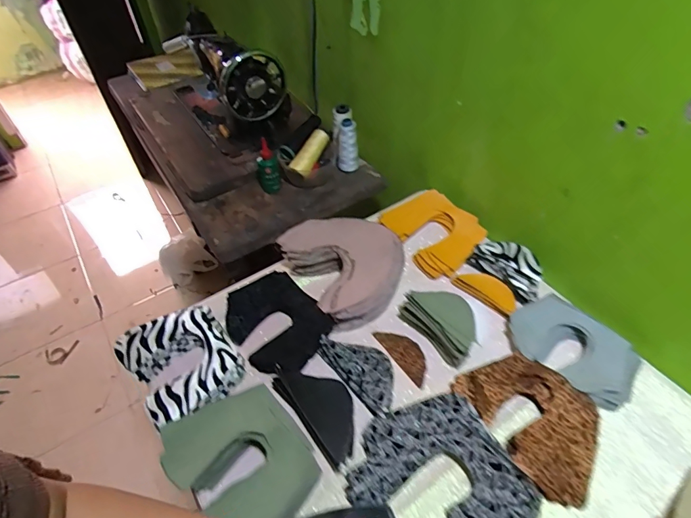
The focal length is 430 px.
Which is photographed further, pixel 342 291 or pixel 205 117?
pixel 205 117

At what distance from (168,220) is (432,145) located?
5.045 feet

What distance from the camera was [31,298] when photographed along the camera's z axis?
5.534 feet

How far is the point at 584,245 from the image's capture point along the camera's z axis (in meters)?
0.617

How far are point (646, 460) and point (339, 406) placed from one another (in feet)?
1.254

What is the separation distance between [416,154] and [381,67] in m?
0.193

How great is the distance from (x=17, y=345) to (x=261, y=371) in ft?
4.573

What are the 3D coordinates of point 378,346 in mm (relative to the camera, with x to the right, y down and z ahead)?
(51, 134, 666)

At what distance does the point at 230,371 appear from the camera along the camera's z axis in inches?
23.36

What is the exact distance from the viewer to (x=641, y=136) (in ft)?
1.613

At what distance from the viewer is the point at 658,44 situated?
44.6 cm

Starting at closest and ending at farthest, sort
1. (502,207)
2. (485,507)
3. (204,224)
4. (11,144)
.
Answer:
(485,507) < (502,207) < (204,224) < (11,144)

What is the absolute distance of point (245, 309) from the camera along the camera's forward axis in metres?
0.660

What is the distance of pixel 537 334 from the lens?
0.628 metres

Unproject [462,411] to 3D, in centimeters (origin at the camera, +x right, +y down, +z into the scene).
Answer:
(15.0, 19.4, 55.2)

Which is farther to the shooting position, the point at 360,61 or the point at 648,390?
the point at 360,61

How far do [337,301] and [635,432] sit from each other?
427 millimetres

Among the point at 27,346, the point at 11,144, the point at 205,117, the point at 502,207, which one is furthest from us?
the point at 11,144

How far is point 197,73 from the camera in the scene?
1.203 m

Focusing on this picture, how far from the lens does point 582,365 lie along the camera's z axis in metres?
0.584

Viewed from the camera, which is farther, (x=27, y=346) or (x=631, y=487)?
(x=27, y=346)

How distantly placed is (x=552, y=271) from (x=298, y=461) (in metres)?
0.479

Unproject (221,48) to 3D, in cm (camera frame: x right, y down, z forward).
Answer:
(-25.8, -43.7, 89.6)
